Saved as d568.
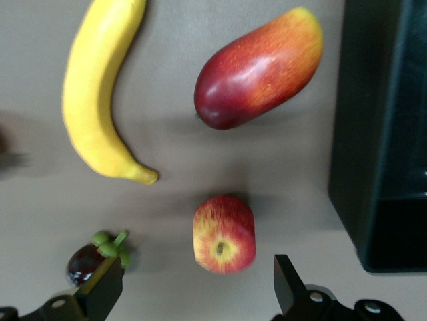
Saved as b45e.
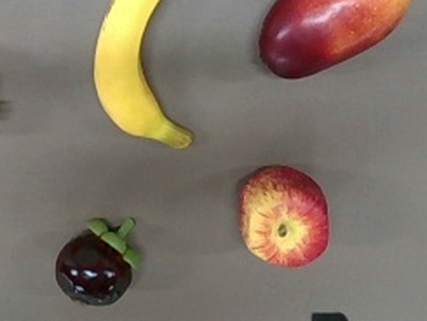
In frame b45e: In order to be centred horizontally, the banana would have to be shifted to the right.
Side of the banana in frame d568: left.
